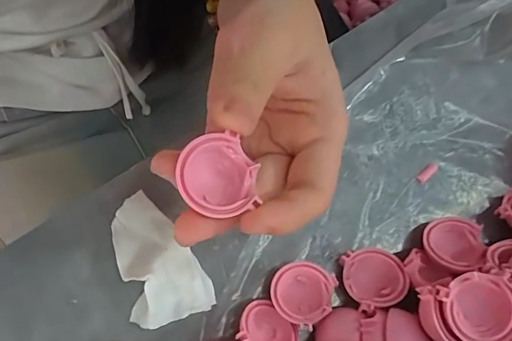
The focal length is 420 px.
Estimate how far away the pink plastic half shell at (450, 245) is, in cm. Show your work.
Edge pixels: (423, 247), (486, 247)
Physical span ≈ 3.1 cm
Span in pixels = 486 - 423 = 63 px
Distance = focal length * physical span / span in pixels = 420 * 3.1 / 63 = 20.7 cm
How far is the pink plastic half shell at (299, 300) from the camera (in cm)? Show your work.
Edge pixels: (310, 262), (310, 330)
Physical span ≈ 3.3 cm
Span in pixels = 330 - 262 = 68 px
Distance = focal length * physical span / span in pixels = 420 * 3.3 / 68 = 20.4 cm
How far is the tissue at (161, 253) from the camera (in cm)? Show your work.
Edge pixels: (136, 192), (182, 319)
Physical span ≈ 6.7 cm
Span in pixels = sqrt((182 - 136)^2 + (319 - 192)^2) = 135 px
Distance = focal length * physical span / span in pixels = 420 * 6.7 / 135 = 20.8 cm
